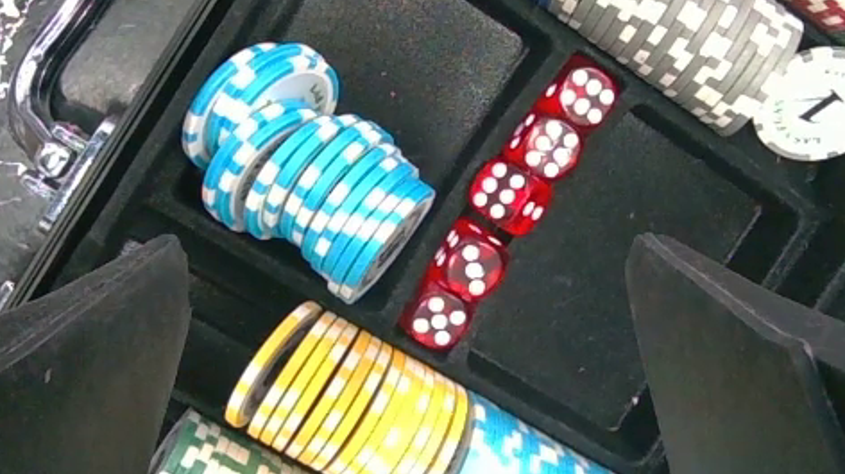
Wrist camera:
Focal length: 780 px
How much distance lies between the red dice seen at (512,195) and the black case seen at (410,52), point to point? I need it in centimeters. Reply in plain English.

Straight-line distance, the red dice seen at (512,195) to the black case seen at (410,52): 5 centimeters.

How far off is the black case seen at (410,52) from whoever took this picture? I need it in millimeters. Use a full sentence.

The depth of the black case seen at (410,52) is 232 millimeters.

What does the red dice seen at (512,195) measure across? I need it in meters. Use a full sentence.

The estimated width of the red dice seen at (512,195) is 0.02 meters.

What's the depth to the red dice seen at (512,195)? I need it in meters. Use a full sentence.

The red dice seen at (512,195) sits 0.22 meters from the camera.

